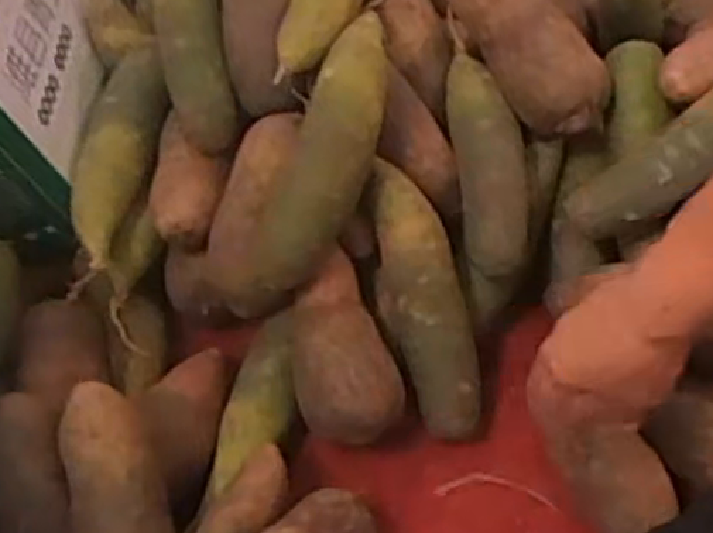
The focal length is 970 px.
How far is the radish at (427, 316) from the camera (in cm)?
71.7
